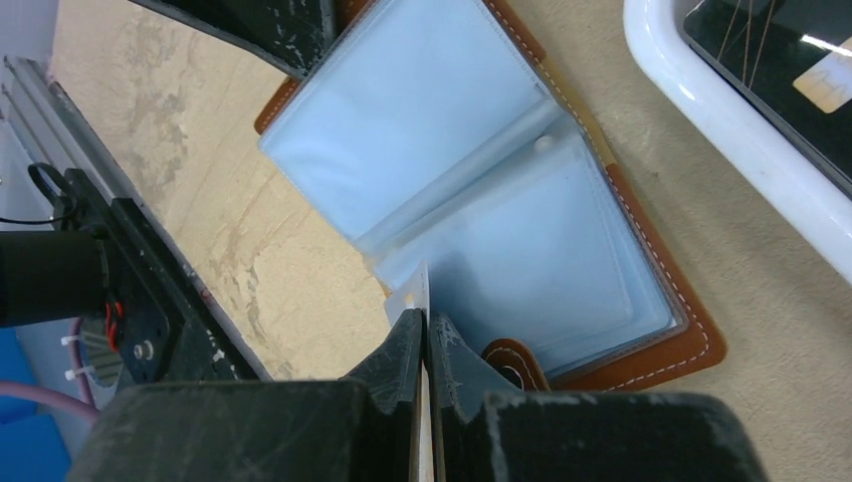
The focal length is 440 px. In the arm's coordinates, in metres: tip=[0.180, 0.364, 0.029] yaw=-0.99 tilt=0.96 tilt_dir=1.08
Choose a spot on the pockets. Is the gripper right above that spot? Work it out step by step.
Pockets: pixel (482, 201)
Going straight down, the gripper lands at: (460, 315)
Error right in the picture ~ 0.017 m
Error up in the picture ~ 0.041 m
Picture right, in the arm's axes = (cos(yaw), sin(yaw)) = (cos(-0.99), sin(-0.99)) = (0.549, -0.836)
Picture up, in the arm's axes = (-sin(yaw), cos(yaw)) = (0.836, 0.549)
Move = error right * picture right + error up * picture up = 0.017 * (0.549, -0.836) + 0.041 * (0.836, 0.549) = (0.044, 0.008) m
New position = tip + move = (0.180, 0.364) + (0.044, 0.008) = (0.224, 0.372) m
Length of the move = sqrt(0.044**2 + 0.008**2) = 0.045 m
Lined up (within 0.02 m)? 0.045 >= 0.02, so no
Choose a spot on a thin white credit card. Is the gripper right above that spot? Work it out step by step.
Thin white credit card: pixel (417, 291)
Going straight down, the gripper lands at: (460, 315)
Error right in the picture ~ -0.006 m
Error up in the picture ~ 0.010 m
Picture right, in the arm's axes = (cos(yaw), sin(yaw)) = (cos(-0.99), sin(-0.99)) = (0.549, -0.836)
Picture up, in the arm's axes = (-sin(yaw), cos(yaw)) = (0.836, 0.549)
Move = error right * picture right + error up * picture up = -0.006 * (0.549, -0.836) + 0.010 * (0.836, 0.549) = (0.005, 0.011) m
New position = tip + move = (0.180, 0.364) + (0.005, 0.011) = (0.185, 0.375) m
Length of the move = sqrt(0.005**2 + 0.011**2) = 0.012 m
Lined up (within 0.02 m)? 0.012 < 0.02, so yes
